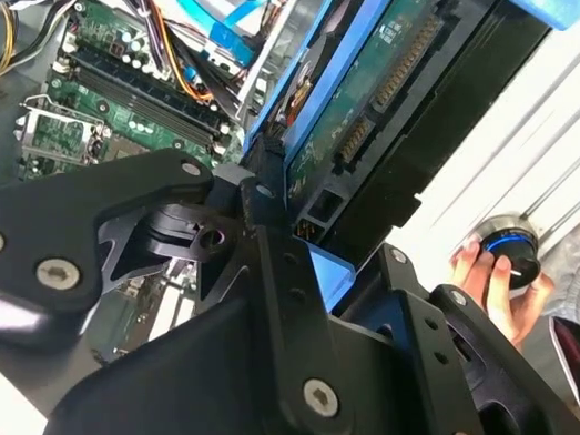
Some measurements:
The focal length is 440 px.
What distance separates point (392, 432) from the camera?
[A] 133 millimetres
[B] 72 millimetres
B

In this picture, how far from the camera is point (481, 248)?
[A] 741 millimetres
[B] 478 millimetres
B

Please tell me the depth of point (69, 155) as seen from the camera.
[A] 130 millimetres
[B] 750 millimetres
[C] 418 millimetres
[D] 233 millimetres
C

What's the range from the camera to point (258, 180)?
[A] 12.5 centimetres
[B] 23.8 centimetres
A

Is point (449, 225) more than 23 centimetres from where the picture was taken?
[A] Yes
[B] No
A

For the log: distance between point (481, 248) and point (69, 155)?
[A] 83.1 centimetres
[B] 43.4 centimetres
B

